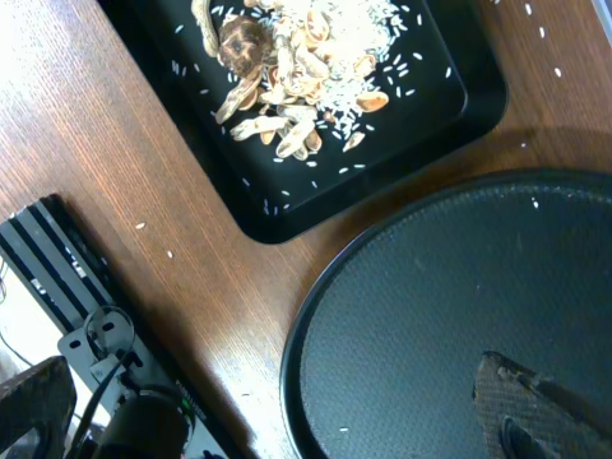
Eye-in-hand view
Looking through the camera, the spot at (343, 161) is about 30 cm away.
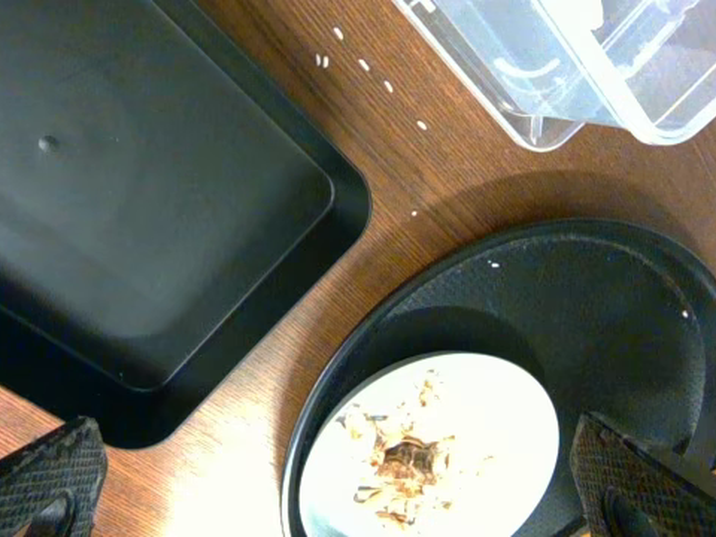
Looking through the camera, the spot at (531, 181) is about 30 cm away.
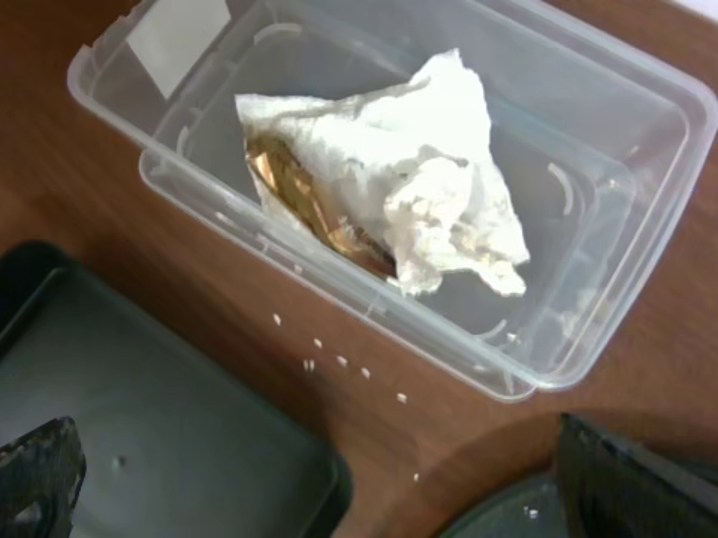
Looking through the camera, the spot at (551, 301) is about 34 cm away.
